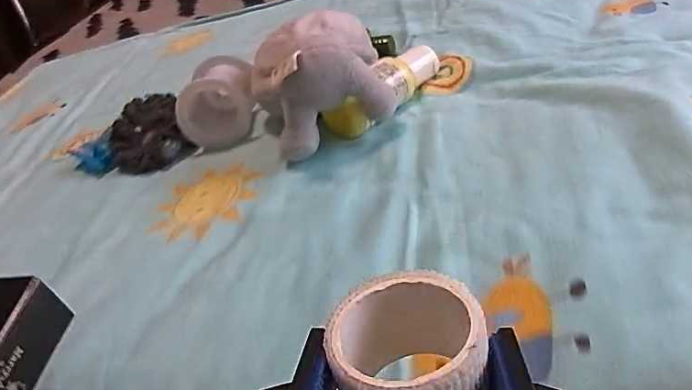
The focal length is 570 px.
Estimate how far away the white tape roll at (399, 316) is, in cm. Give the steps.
Actual size ≈ 3.0 cm
Edges: (330, 364), (486, 364)
Apparent size = 486 - 330 = 156 px
Depth = focal length · actual size / apparent size = 570 · 3.0 / 156 = 11.0 cm
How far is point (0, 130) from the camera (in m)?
0.488
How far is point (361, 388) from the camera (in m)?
0.103
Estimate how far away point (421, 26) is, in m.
0.435
